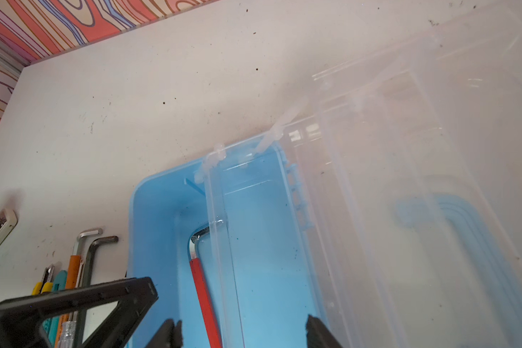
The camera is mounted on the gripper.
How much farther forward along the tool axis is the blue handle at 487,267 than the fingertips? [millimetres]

79 mm.

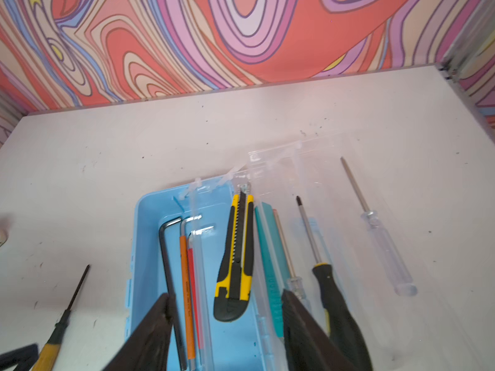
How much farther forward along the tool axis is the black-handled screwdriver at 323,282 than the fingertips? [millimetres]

70 mm.

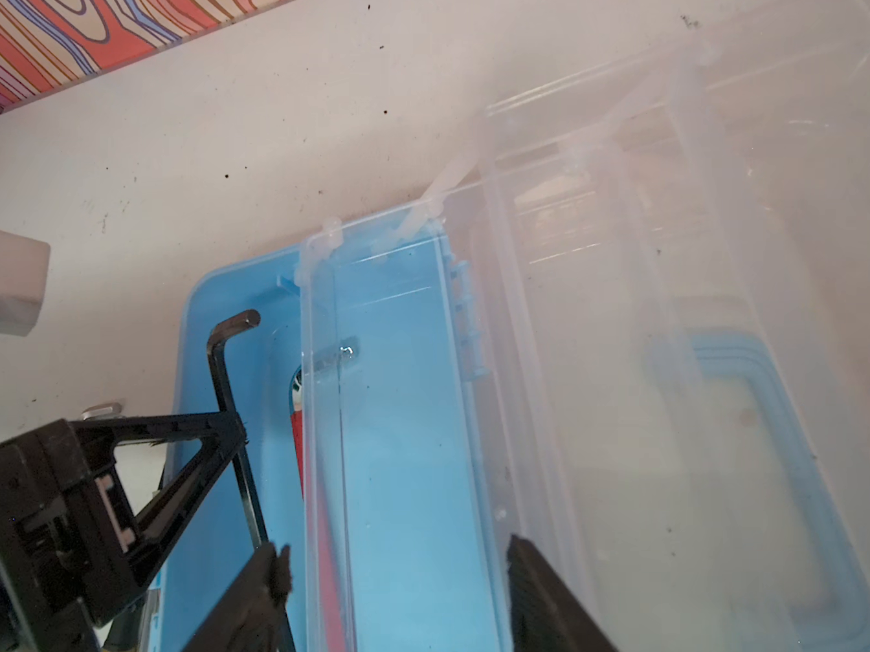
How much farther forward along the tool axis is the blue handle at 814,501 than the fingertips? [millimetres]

65 mm.

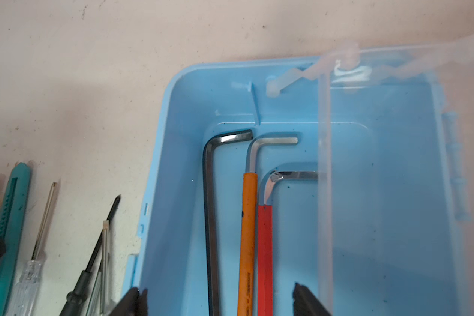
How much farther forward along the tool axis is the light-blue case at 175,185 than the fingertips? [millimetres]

90 mm.

